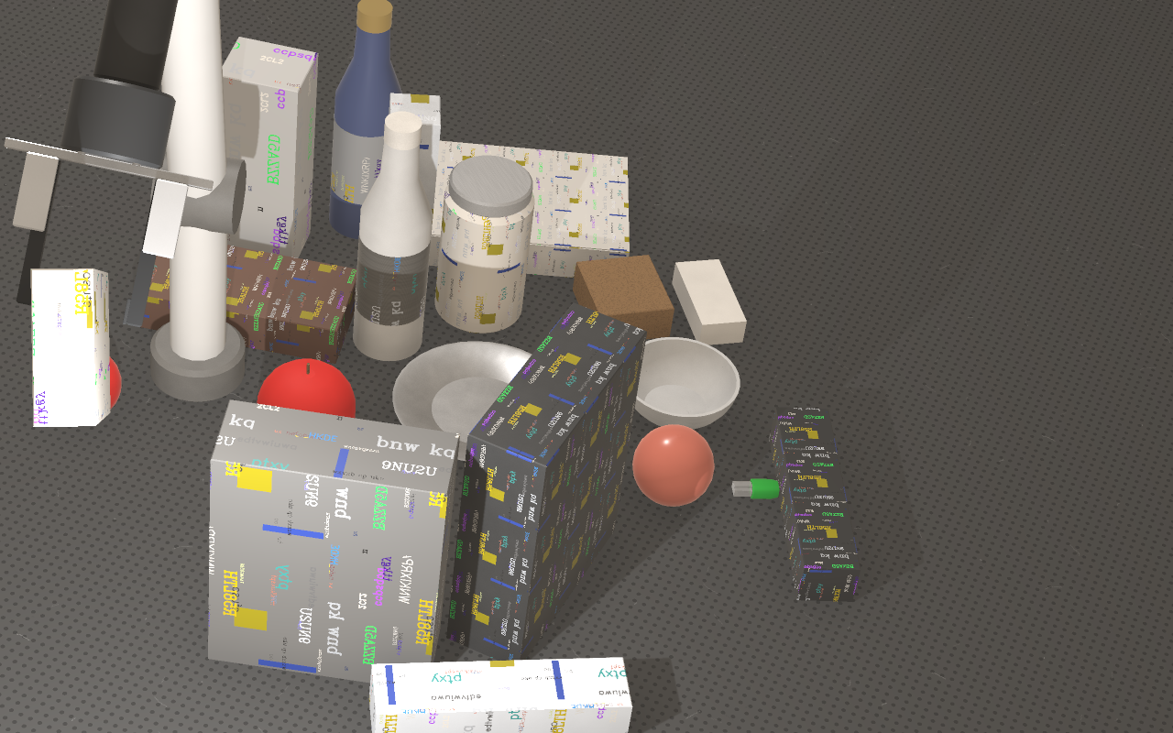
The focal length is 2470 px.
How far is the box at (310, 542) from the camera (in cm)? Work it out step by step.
Physical size ≈ 17.0 cm
Endpoints: (210, 528), (446, 563)
Size in the image = √((446 − 210)² + (563 − 528)²) = 239 px
Depth = focal length × physical size / size in the image = 2470 × 17.0 / 239 = 175.7 cm
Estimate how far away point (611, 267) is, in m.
2.19
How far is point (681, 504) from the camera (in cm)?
200.1
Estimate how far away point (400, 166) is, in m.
2.00
